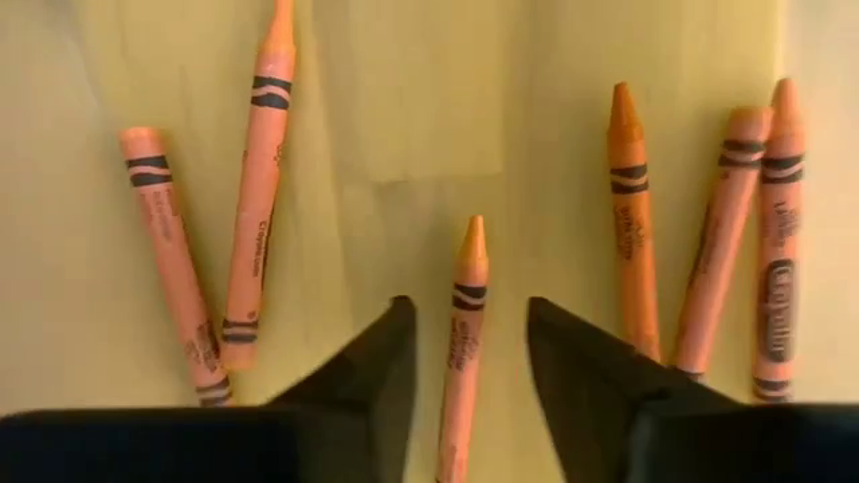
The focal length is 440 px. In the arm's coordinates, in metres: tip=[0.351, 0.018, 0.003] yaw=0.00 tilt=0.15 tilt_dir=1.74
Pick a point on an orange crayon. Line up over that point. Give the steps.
Orange crayon: pixel (461, 341)
Where the gripper would land: (480, 310)
Offset right in the picture ~ -0.005 m
Offset up in the picture ~ -0.009 m
Picture right, in the arm's axes = (cos(yaw), sin(yaw)) = (cos(0.00), sin(0.00)) = (1.000, 0.000)
Picture up, in the arm's axes = (-sin(yaw), cos(yaw)) = (0.000, 1.000)
Move = offset right * picture right + offset up * picture up = -0.005 * (1.000, 0.000) + (-0.009) * (0.000, 1.000) = (-0.005, -0.009) m
New position = tip + move = (0.351, 0.018) + (-0.005, -0.009) = (0.346, 0.009) m
Length of the move = sqrt((-0.005)**2 + (-0.009)**2) = 0.010 m
Lined up already (within 0.02 m)? 0.010 < 0.02, so yes
